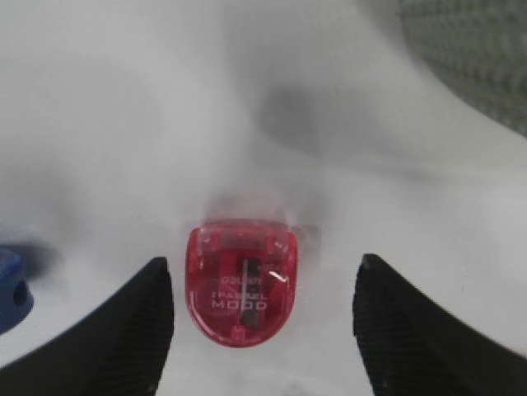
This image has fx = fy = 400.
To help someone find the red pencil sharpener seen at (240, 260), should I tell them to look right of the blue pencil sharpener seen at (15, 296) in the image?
Yes.
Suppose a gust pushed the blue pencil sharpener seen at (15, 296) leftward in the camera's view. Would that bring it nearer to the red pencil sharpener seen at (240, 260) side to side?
No.
